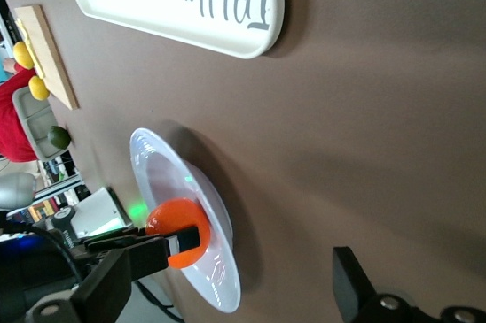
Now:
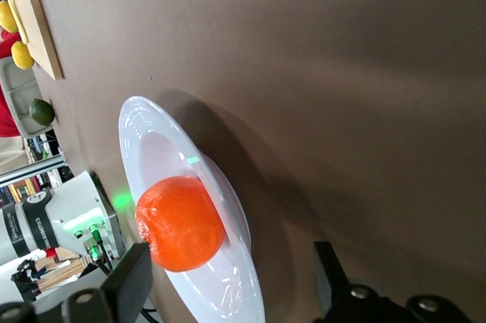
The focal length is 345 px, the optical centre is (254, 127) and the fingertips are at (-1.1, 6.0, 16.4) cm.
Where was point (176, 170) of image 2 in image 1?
[176, 180]
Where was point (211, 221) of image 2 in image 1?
[202, 221]
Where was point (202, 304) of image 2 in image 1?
[200, 277]
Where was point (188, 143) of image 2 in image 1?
[181, 163]
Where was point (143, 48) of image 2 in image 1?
[144, 89]
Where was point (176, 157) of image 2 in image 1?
[175, 171]
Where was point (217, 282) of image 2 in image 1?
[210, 260]
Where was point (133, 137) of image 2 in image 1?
[141, 157]
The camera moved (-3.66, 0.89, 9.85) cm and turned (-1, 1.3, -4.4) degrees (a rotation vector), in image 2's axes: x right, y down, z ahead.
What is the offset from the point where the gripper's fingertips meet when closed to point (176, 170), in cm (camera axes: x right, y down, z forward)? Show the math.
Match in image 1: (176, 180)
Lens distortion: small, but the shift is too small to rely on once the turn is undone
Depth ≈ 30.5 cm
Right of the camera = (x - centre x) · depth / focal length = (176 - 254) · 30.5 / 345 = -6.9 cm
Down from the camera = (y - centre y) · depth / focal length = (170 - 127) · 30.5 / 345 = 3.8 cm
Offset = (right, down, depth) - fingertips = (-6.9, 3.8, 30.5) - (-1.1, 6.0, 16.4) = (-5.8, -2.2, 14.1) cm
Would closing now pinch that exact spot? no
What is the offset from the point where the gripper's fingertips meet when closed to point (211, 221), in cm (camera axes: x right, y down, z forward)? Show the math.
Match in image 1: (202, 221)
Lens distortion: small
Without the rotation = (202, 221) rotated by (1, -1.3, 4.4) degrees = (187, 210)
Parallax in x = 187 - 211 = -24 px
Pixels from centre = 187 - 254 = -67 px
Depth = (focal length · move right - pixels from centre · move ahead) / parallax = (345 · (-3.66) - (-67) · 9.85) / (-24) = (-1262.7 - (-659.95)) / (-24) = -602.75 / (-24) = 25.1 cm
Right of the camera = (x - centre x) · depth / focal length = (211 - 254) · 25.1 / 345 = -3.1 cm
Down from the camera = (y - centre y) · depth / focal length = (221 - 127) · 25.1 / 345 = 6.8 cm
Offset = (right, down, depth) - fingertips = (-3.1, 6.8, 25.1) - (-1.1, 6.0, 16.4) = (-2.0, 0.8, 8.7) cm
Would closing now pinch that exact spot? no
